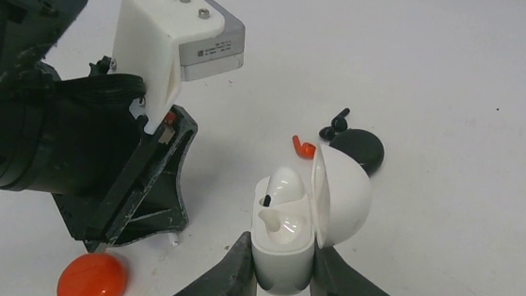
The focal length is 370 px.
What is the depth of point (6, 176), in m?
0.168
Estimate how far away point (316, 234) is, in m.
0.118
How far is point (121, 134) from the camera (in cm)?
19.8
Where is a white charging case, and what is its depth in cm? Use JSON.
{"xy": [327, 216], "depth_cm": 10.8}
